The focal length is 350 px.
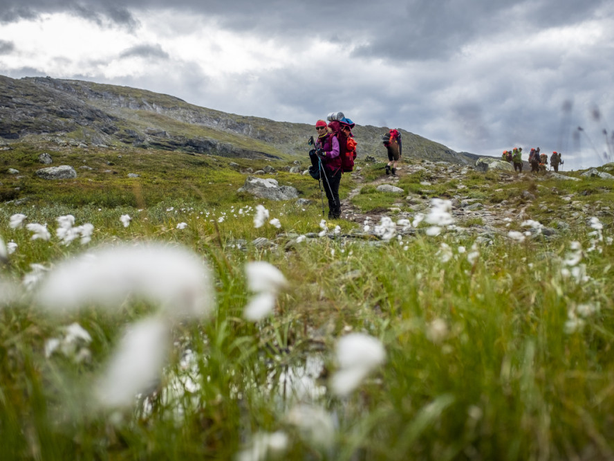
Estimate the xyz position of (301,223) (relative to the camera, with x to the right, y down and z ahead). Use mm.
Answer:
(-128, -172, 8272)

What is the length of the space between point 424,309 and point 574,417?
0.88 m

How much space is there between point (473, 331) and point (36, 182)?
37164 millimetres

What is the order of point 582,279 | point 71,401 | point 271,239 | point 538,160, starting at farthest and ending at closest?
point 538,160 → point 271,239 → point 582,279 → point 71,401

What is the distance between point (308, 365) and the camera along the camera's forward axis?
2.30 metres

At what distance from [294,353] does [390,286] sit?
1067 mm

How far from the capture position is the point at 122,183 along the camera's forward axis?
1233 inches

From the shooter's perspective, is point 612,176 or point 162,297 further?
point 612,176

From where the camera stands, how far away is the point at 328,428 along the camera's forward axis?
1.31 metres

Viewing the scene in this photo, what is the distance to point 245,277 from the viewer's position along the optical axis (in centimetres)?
311

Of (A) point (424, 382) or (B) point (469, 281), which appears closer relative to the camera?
(A) point (424, 382)

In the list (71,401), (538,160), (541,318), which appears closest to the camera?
(71,401)

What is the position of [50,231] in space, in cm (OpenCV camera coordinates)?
(-460, 2, 613)

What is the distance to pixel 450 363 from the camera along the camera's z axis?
1668 mm

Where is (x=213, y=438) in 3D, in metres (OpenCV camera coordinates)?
(-0.44, 0.98, 1.62)

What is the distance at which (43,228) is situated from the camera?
9.16 ft

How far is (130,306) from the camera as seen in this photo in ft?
8.38

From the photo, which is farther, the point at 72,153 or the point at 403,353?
the point at 72,153

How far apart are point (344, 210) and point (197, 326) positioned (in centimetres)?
1315

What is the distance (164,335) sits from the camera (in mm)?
2105

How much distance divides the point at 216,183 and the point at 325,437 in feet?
112

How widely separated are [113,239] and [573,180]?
849 inches

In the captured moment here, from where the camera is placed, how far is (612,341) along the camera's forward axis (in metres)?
2.06
